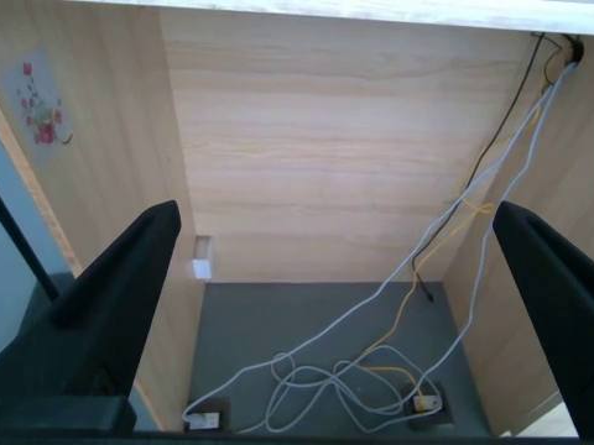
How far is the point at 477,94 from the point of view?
0.817m

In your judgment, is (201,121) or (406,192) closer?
(201,121)

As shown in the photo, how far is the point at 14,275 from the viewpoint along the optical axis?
118.0 centimetres

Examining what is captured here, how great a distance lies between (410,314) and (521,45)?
0.699 metres

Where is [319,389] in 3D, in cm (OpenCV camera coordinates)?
(5.5, 40.7, 100.1)

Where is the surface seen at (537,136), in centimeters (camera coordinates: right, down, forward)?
(47.7, -17.0, 82.5)

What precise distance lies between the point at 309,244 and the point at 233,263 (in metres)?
0.212

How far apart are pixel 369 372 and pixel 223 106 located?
28.07 inches

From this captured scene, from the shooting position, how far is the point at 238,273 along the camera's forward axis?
114.7 centimetres

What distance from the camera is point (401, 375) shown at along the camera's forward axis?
3.396ft

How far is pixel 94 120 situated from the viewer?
45.7 centimetres

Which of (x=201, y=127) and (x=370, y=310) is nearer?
(x=201, y=127)

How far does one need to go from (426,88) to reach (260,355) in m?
0.725

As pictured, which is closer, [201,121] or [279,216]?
[201,121]

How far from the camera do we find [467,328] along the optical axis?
3.532ft

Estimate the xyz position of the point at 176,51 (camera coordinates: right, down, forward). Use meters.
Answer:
(-0.206, -0.291, 0.730)

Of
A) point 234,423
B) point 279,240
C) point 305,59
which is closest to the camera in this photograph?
point 305,59

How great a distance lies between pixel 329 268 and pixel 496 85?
60.6 cm

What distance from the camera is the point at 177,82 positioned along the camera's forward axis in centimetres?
76.6

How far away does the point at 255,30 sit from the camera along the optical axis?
28.11 inches

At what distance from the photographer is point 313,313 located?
1.128 m

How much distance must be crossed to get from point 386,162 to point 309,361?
52.3 cm

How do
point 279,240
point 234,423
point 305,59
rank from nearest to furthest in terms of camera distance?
point 305,59
point 234,423
point 279,240
